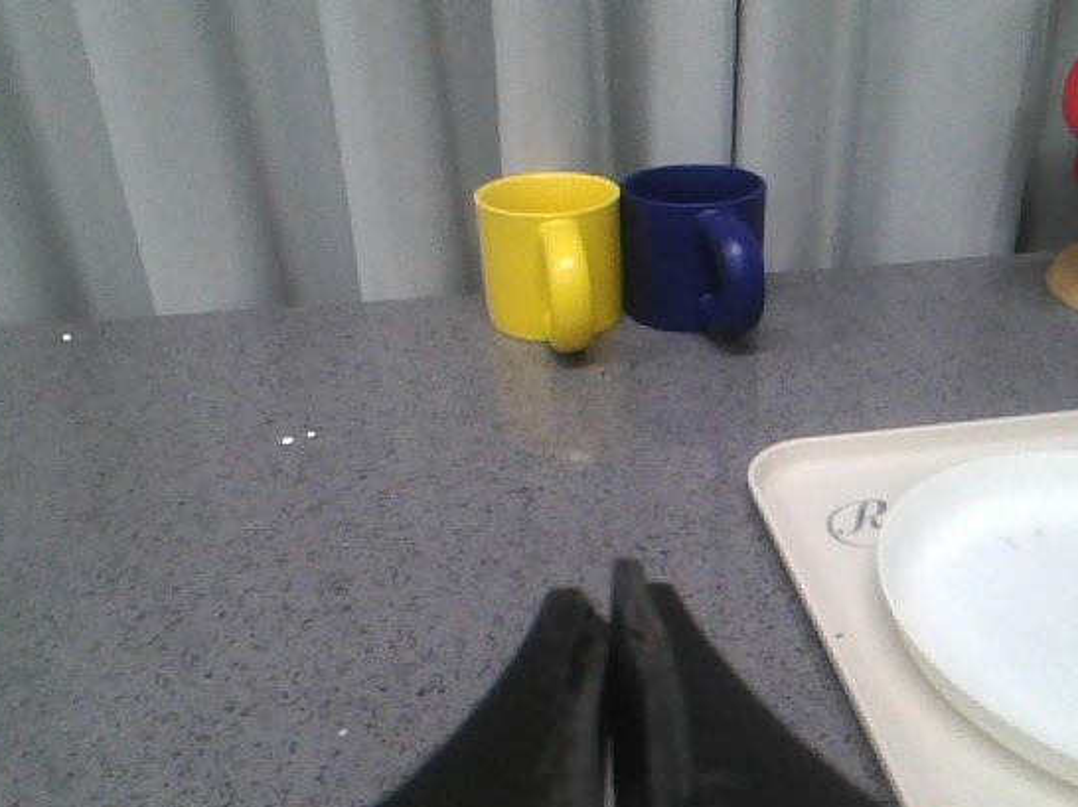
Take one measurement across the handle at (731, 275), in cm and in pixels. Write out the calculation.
Real size: about 7.1 cm
Endpoints: (729, 211), (733, 337)
Size in pixels = sqrt((733 - 729)^2 + (337 - 211)^2) = 126 px
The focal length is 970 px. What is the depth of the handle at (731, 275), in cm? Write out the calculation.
Distance from the camera = focal length * real size / size in pixels = 970 * 7.1 / 126 = 54.7 cm
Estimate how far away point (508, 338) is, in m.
0.596
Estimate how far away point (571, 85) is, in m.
0.609
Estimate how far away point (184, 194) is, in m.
0.617
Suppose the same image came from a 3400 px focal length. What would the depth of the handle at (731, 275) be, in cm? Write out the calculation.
Distance from the camera = focal length * real size / size in pixels = 3400 * 7.1 / 126 = 191.6 cm
